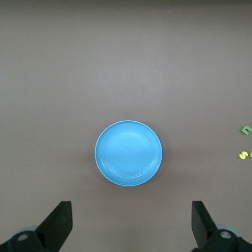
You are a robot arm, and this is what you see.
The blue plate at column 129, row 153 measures 20cm across.
